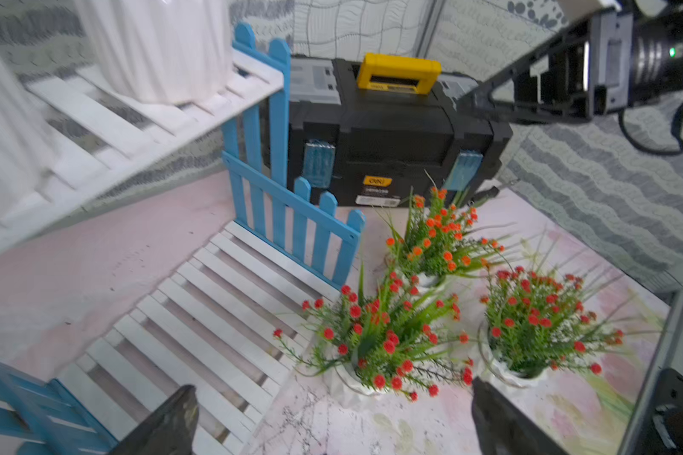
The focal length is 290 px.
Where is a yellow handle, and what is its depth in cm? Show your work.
Location: (385, 67)
Edge pixels: (359, 70), (436, 78)
Span in the image = sqrt((436 - 359)^2 + (78 - 70)^2) = 77 px
Real span: about 12.3 cm
Distance from the camera = focal length * real span / span in the image = 290 * 12.3 / 77 = 46.3 cm
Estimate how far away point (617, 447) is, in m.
0.370
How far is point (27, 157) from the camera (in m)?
0.134
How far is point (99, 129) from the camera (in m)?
0.170
